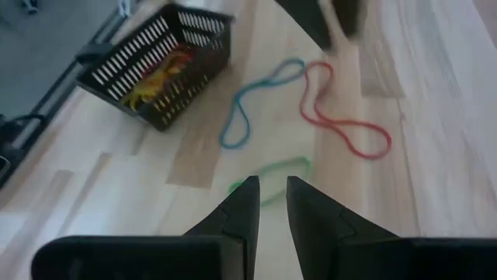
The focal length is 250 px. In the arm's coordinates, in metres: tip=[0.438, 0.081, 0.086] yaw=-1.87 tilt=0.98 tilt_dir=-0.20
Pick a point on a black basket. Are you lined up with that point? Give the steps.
Black basket: at (194, 27)
Going straight down, the gripper lands at: (283, 241)
Gap right in the picture ≈ -0.092 m
Gap up in the picture ≈ 0.250 m
Picture right, in the arm's axes = (cos(yaw), sin(yaw)) = (cos(-1.87), sin(-1.87)) = (-0.295, -0.956)
Picture up, in the arm's axes = (-sin(yaw), cos(yaw)) = (0.956, -0.295)
Move = gap right × picture right + gap up × picture up = -0.092 × (-0.295, -0.956) + 0.250 × (0.956, -0.295) = (0.266, 0.014) m
Goal = tip + move = (0.438, 0.081) + (0.266, 0.014) = (0.704, 0.095) m
Distance to move = √(0.266² + 0.014²) = 0.266 m
Lined up (within 0.02 m)? 0.266 ≥ 0.02, so no
